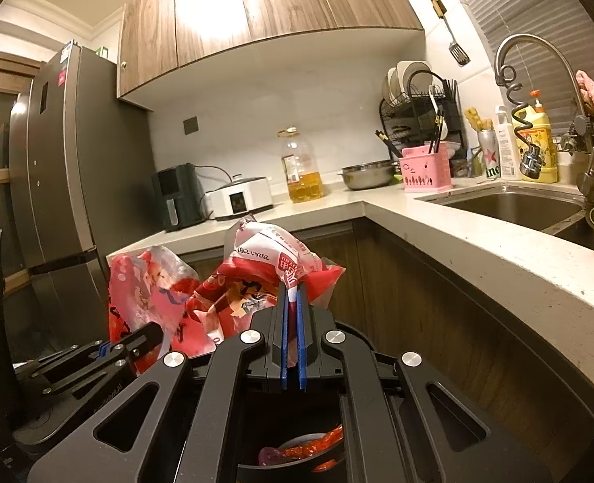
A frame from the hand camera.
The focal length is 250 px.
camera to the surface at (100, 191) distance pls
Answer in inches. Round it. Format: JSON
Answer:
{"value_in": 30}
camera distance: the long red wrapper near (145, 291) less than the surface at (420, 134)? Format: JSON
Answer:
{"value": true}
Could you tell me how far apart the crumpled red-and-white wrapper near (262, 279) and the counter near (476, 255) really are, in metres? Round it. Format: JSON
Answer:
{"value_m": 0.22}
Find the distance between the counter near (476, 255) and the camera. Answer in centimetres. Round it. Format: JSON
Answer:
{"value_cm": 21}
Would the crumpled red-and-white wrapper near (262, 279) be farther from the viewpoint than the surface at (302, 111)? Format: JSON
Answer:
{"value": false}
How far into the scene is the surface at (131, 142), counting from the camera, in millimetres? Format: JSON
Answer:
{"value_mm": 984}
